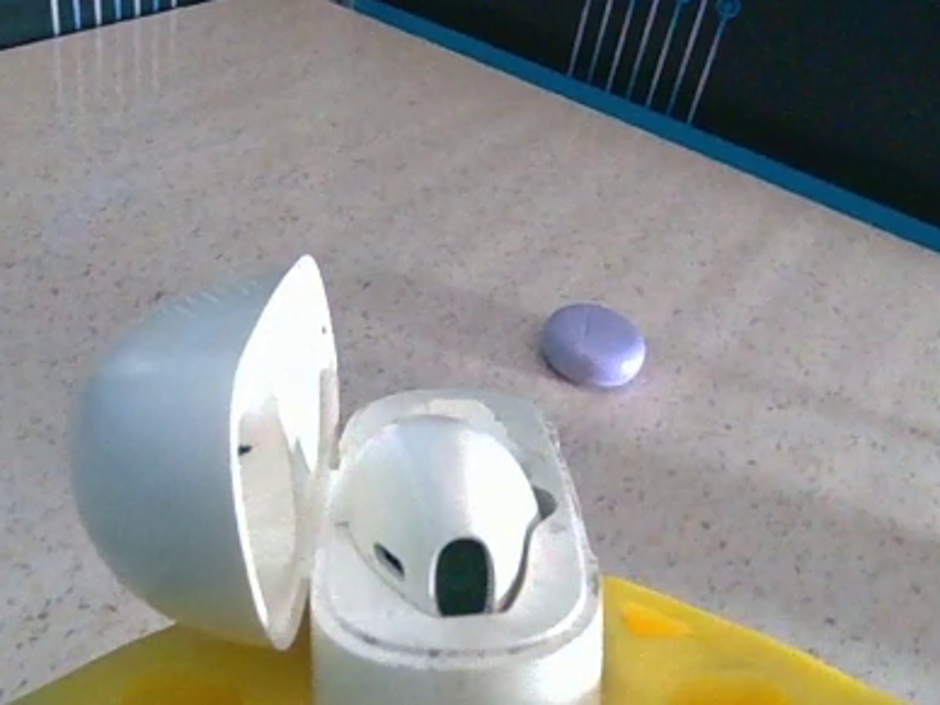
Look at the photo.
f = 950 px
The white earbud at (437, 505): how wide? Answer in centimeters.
around 1.5 centimeters
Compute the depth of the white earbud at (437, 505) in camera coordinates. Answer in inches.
around 2.4 inches
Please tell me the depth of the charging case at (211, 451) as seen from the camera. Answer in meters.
around 0.059 meters
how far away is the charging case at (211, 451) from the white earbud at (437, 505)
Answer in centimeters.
around 1.5 centimeters
